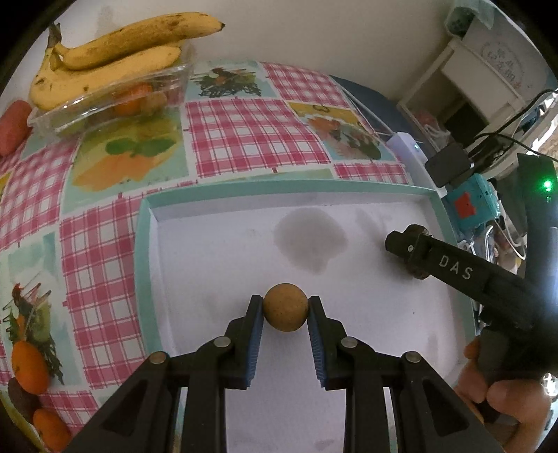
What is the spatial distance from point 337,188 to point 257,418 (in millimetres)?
172

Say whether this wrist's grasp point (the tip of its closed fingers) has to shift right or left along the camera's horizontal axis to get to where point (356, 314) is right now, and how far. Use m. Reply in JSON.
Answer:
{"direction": "right", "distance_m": 0.056}

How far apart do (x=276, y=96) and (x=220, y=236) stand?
0.20 metres

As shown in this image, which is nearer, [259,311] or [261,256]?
[259,311]

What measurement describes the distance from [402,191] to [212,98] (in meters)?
0.23

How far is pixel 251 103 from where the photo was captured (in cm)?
20.2

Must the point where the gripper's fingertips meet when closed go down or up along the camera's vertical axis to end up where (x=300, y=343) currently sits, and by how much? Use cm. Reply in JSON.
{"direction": "down", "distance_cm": 2.9}

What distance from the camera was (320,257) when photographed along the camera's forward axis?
15.3cm

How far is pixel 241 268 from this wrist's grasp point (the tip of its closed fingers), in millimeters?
32

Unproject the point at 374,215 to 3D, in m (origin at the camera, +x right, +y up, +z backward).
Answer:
(0.086, 0.028, -0.188)

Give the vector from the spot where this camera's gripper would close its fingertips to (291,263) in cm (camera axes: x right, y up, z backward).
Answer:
(0.6, 2.2, -1.4)

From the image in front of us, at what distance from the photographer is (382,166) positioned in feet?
0.72

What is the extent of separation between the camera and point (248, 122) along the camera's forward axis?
0.595ft

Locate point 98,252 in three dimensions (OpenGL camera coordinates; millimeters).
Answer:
(-123, -5, -104)

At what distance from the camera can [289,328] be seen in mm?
108

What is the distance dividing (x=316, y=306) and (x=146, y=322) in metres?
0.09

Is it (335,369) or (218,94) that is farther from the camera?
(218,94)

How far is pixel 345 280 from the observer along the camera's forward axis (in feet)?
0.51

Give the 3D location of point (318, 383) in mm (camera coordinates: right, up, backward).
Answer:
(25, -93, -122)

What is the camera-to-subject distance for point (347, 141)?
0.21 meters

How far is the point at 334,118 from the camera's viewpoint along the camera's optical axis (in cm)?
24.1

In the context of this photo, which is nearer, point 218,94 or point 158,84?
point 158,84

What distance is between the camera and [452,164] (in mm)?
196

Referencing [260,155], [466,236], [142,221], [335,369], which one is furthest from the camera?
[466,236]

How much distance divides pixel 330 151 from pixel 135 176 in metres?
0.18

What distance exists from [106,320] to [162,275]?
53mm

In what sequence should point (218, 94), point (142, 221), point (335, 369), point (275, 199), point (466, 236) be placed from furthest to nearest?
point (466, 236)
point (218, 94)
point (275, 199)
point (142, 221)
point (335, 369)
